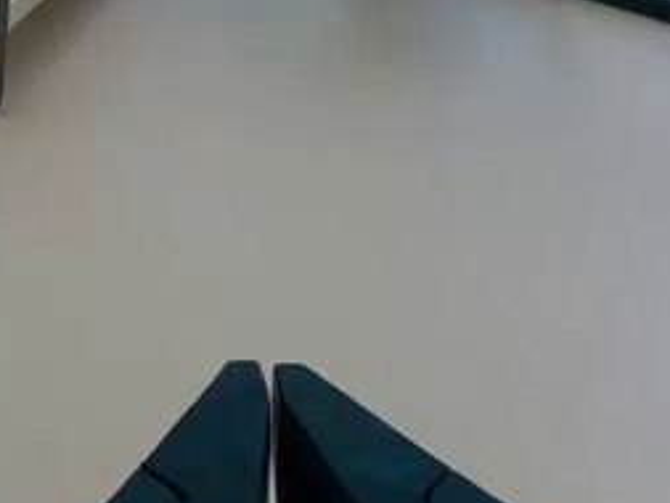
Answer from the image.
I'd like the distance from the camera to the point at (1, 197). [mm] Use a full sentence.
Looking through the camera, the point at (1, 197) is about 316mm away.
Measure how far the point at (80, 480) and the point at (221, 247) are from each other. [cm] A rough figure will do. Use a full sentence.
The vector from the point at (80, 480) to the point at (221, 247) has a length of 13cm.
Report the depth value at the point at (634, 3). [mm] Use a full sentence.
The point at (634, 3) is at a depth of 741mm.
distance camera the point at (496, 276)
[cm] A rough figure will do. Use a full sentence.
The estimated depth of the point at (496, 276) from the camera is 37cm.
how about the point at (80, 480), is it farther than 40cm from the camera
no
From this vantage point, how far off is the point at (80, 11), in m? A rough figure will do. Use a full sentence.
The estimated depth of the point at (80, 11) from the camera is 0.46m.
